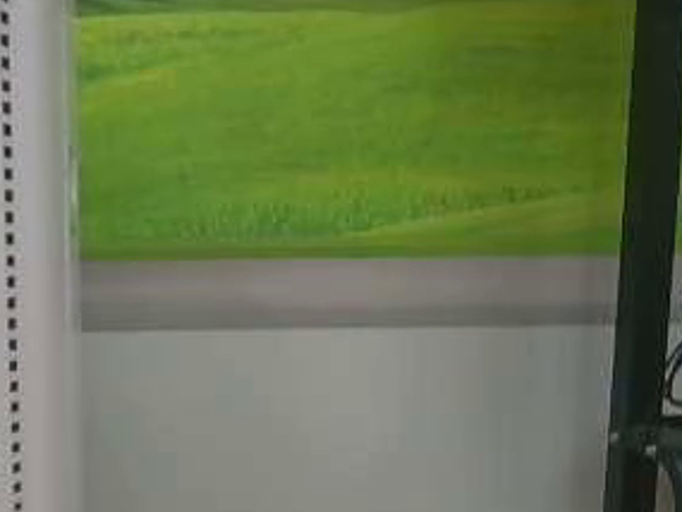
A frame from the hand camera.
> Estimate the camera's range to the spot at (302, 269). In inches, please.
That's 45.0 inches.
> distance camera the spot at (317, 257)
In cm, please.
Around 114.5 centimetres.
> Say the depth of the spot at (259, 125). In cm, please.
113.1 centimetres.
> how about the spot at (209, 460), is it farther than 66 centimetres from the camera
yes
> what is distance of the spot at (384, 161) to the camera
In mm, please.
Approximately 1159 millimetres.
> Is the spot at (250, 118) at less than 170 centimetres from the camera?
yes
